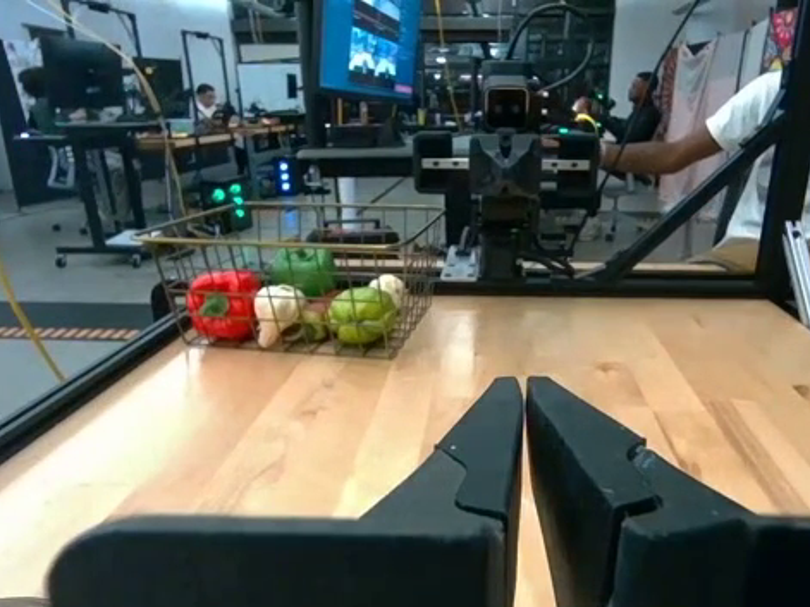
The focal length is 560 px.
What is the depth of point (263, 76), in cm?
546.7
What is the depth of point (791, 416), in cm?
46.3
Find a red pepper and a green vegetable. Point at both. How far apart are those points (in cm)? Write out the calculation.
Red pepper: at (224, 289), depth ≈ 59.1 cm
Green vegetable: at (362, 312), depth ≈ 57.7 cm
Difference in the image plane ≈ 15.2 cm
Depth difference = 59.1 − 57.7 = 1.4 cm
Straight-line distance = √(difference in the image plane² + depth difference²) = √(15.2² + 1.4²) = 15.3 cm
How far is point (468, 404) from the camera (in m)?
0.484
